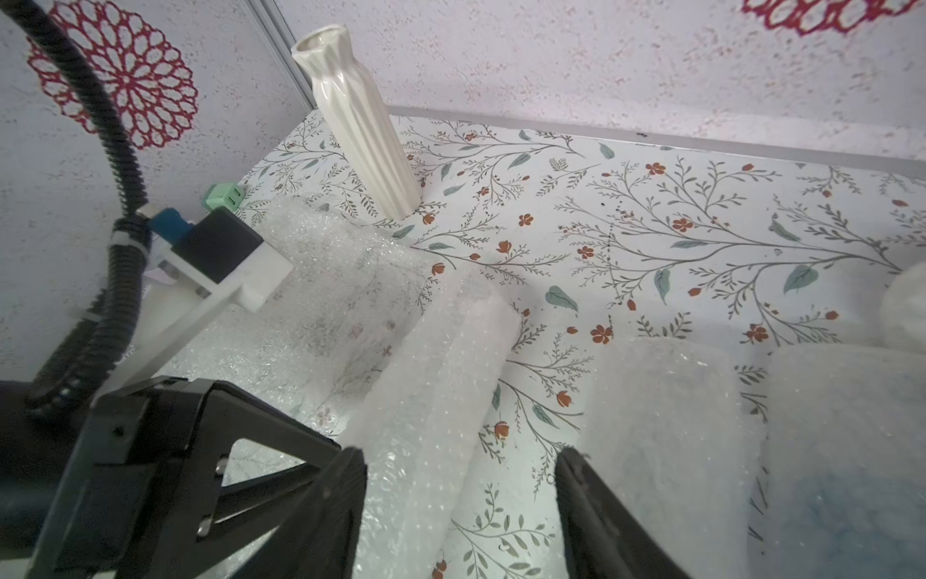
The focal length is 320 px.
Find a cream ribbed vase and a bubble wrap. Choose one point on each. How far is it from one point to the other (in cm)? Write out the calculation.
Cream ribbed vase: at (348, 99), depth ≈ 29.4 cm
Bubble wrap: at (840, 547), depth ≈ 14.5 cm
Gap in the image plane ≈ 38.0 cm
Depth gap = 29.4 − 14.5 = 14.9 cm
Distance = √(gap in the image plane² + depth gap²) = √(38.0² + 14.9²) = 40.8 cm
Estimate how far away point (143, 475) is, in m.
0.116
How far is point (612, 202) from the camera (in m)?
0.341
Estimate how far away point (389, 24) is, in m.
0.481
